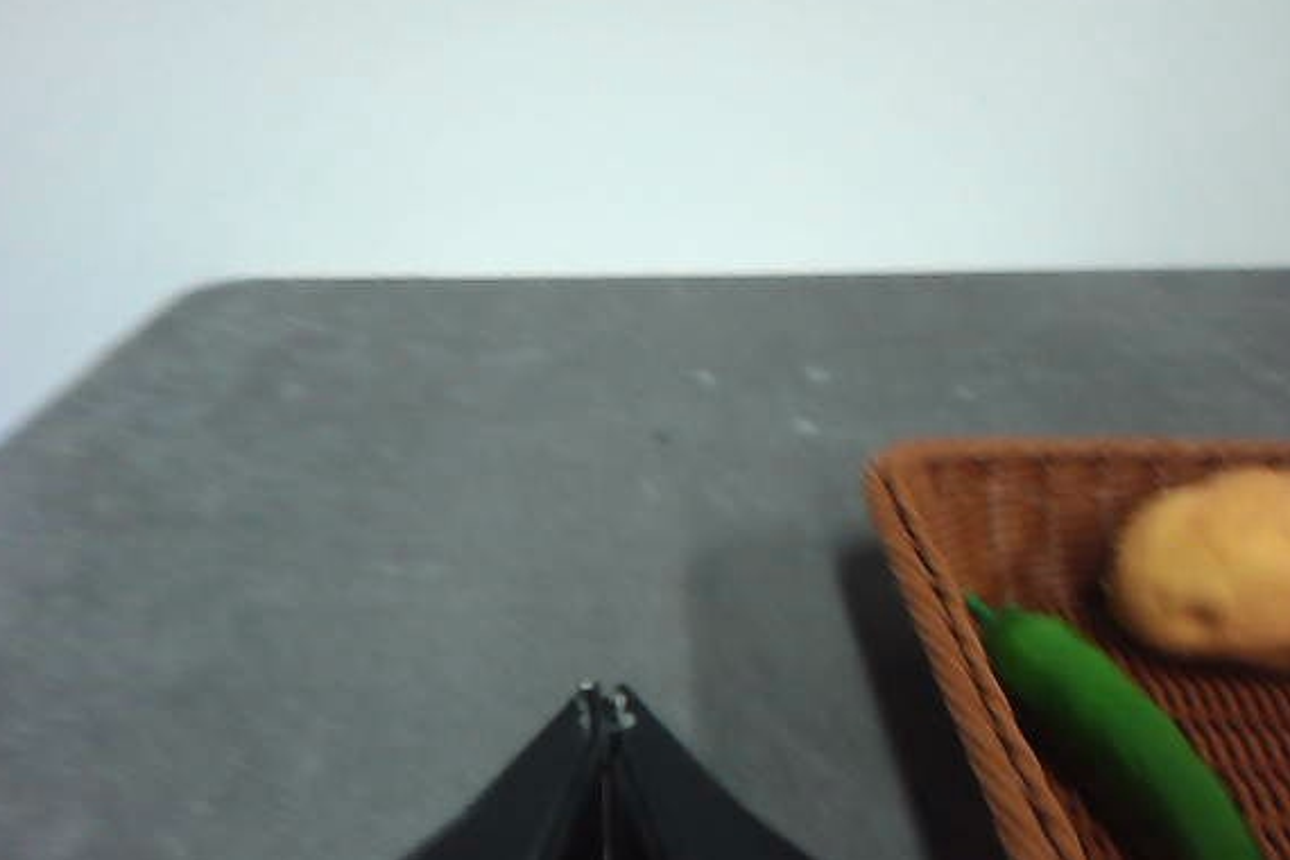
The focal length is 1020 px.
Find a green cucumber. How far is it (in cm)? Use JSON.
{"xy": [1134, 761], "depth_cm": 26.8}
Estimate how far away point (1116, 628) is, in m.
0.36
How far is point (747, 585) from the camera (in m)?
0.41
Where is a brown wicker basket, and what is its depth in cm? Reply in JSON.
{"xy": [953, 623], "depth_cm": 28.1}
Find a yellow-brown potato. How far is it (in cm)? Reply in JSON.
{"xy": [1218, 566], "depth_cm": 31.3}
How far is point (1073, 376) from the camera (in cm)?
58.8
